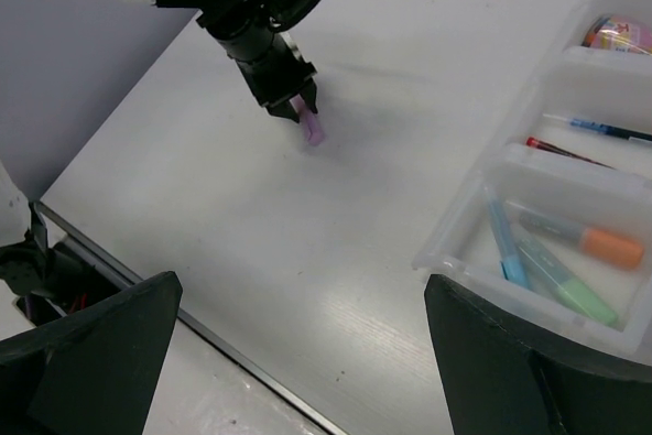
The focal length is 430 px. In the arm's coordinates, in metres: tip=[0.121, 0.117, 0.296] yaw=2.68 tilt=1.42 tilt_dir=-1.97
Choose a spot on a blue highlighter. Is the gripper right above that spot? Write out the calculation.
Blue highlighter: pixel (503, 237)
Going straight down, the gripper lands at: (438, 404)
Error right in the picture ≈ 0.083 m
Error up in the picture ≈ 0.142 m
Picture right, in the arm's axes = (cos(yaw), sin(yaw)) = (cos(2.68), sin(2.68)) = (-0.895, 0.445)
Picture up, in the arm's axes = (-sin(yaw), cos(yaw)) = (-0.445, -0.895)
Move = error right × picture right + error up × picture up = 0.083 × (-0.895, 0.445) + 0.142 × (-0.445, -0.895) = (-0.137, -0.090) m
Goal = tip + move = (0.121, 0.117) + (-0.137, -0.090) = (-0.016, 0.027) m
Length of the move = √((-0.137)² + (-0.090)²) = 0.164 m
Lined up (within 0.02 m)? 0.164 ≥ 0.02, so no
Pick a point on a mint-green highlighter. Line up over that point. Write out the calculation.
Mint-green highlighter: pixel (569, 291)
Going straight down, the gripper lands at: (438, 404)
Error right in the picture ≈ 0.124 m
Error up in the picture ≈ 0.083 m
Picture right, in the arm's axes = (cos(yaw), sin(yaw)) = (cos(2.68), sin(2.68)) = (-0.895, 0.445)
Picture up, in the arm's axes = (-sin(yaw), cos(yaw)) = (-0.445, -0.895)
Move = error right × picture right + error up × picture up = 0.124 × (-0.895, 0.445) + 0.083 × (-0.445, -0.895) = (-0.148, -0.019) m
Goal = tip + move = (0.121, 0.117) + (-0.148, -0.019) = (-0.027, 0.098) m
Length of the move = √((-0.148)² + (-0.019)²) = 0.149 m
Lined up before moving (within 0.02 m)? 0.149 ≥ 0.02, so no
